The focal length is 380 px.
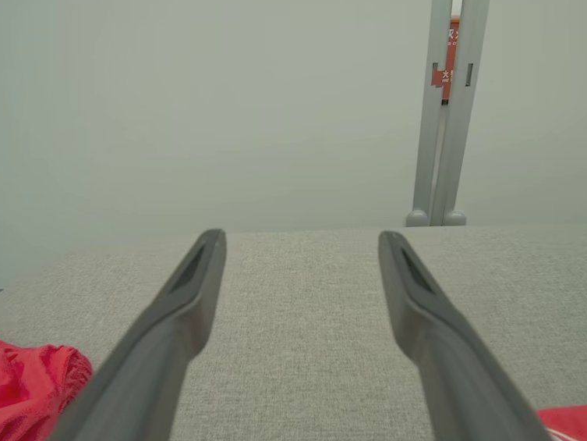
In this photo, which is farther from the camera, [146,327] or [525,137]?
[525,137]

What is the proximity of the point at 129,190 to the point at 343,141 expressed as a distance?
413mm

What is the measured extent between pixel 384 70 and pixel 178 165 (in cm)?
39.5

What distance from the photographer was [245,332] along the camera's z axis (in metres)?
0.28

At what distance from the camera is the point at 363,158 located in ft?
2.25

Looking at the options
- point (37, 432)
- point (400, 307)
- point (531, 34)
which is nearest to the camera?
point (400, 307)

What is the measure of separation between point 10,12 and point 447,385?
0.79 m

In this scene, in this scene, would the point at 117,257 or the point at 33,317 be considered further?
the point at 117,257

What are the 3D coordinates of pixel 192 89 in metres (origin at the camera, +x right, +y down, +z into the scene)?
(-0.170, -0.221, 0.638)

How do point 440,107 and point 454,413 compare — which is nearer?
point 454,413

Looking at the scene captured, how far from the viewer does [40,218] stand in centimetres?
76.4

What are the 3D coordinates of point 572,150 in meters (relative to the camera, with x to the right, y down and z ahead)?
(0.481, -0.121, 0.654)

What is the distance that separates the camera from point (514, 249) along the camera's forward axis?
1.211 ft

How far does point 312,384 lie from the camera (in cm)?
24.0

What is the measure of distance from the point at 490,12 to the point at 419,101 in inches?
6.21

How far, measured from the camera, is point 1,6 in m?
0.58

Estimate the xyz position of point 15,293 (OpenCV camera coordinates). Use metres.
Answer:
(-0.277, 0.073, 0.370)

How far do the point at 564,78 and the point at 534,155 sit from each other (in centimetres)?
12.9

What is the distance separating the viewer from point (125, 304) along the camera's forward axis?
0.33 meters

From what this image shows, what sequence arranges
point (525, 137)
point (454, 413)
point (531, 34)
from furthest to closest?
point (525, 137) → point (531, 34) → point (454, 413)

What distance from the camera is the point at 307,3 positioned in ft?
1.89

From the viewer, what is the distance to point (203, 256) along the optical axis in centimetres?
9.3

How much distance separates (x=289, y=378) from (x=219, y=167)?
0.52m
